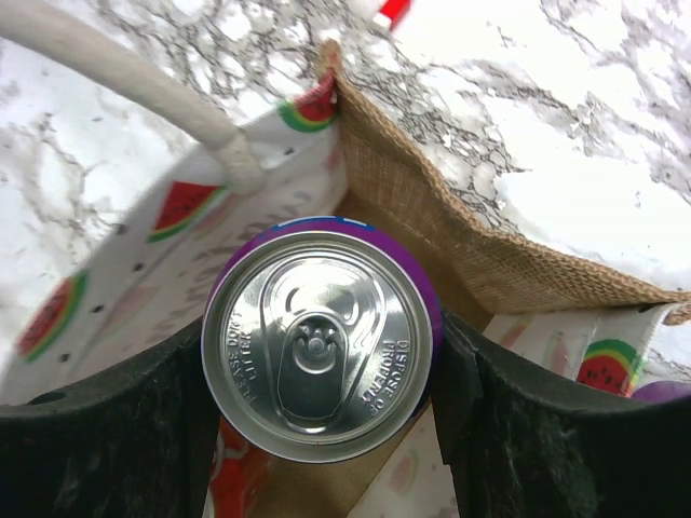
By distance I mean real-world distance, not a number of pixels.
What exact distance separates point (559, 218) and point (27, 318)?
0.351 m

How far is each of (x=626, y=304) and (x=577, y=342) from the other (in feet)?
0.074

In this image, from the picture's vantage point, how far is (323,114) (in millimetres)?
154

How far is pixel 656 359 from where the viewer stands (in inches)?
10.15

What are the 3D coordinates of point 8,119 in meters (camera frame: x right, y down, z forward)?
(-0.238, -0.099, 0.294)

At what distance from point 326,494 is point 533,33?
332 millimetres

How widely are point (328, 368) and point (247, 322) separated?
2.2cm

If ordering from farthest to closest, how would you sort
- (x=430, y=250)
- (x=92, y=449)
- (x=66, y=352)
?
(x=430, y=250) → (x=66, y=352) → (x=92, y=449)

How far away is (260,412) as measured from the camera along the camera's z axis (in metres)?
0.097

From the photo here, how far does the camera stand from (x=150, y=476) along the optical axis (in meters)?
0.079

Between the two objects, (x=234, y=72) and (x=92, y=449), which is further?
(x=234, y=72)

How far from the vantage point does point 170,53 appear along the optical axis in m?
0.299

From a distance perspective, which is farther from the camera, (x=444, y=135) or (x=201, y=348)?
(x=444, y=135)

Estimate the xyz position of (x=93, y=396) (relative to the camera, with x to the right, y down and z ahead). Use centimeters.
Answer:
(-4.4, 2.4, 7.4)

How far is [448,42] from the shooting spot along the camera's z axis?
0.294 metres

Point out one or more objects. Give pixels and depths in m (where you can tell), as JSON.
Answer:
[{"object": "purple aluminium beverage can", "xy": [319, 345], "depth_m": 0.096}, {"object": "tan-brown watermelon-print canvas bag", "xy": [432, 227]}]

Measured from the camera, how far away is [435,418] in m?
0.127

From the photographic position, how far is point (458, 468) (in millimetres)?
104
